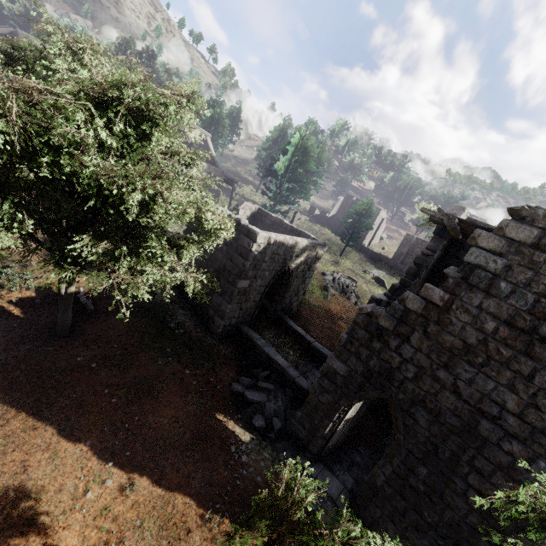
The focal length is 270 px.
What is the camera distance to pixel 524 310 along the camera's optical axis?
591 cm

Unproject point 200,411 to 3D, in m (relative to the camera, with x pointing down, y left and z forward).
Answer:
(4.44, 2.34, 8.74)

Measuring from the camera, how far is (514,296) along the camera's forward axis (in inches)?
237

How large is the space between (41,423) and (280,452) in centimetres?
689

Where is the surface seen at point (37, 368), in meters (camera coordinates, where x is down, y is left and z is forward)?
(2.70, 6.68, 7.76)

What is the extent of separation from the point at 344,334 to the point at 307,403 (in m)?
2.87

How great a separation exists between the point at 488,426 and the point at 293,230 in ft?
40.2

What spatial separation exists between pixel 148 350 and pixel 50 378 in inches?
110

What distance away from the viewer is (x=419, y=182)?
235 ft

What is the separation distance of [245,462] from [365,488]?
364 centimetres

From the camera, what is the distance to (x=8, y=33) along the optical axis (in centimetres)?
2536

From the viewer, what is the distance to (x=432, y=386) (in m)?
6.98

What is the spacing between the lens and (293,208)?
4622 cm

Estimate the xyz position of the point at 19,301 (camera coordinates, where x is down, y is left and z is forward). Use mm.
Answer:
(1035, 9188, 9883)

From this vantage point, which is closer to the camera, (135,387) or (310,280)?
(135,387)

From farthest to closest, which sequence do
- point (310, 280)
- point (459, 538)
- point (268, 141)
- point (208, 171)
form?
point (268, 141) > point (208, 171) > point (310, 280) > point (459, 538)

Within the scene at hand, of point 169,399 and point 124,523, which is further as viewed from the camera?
point 169,399

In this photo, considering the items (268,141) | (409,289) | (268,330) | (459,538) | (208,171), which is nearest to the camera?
(459,538)

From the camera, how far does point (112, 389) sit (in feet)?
26.7

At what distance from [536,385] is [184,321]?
37.5 feet

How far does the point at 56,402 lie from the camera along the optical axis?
7254 mm

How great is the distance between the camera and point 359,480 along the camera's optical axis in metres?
9.65

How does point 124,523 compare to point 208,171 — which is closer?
point 124,523
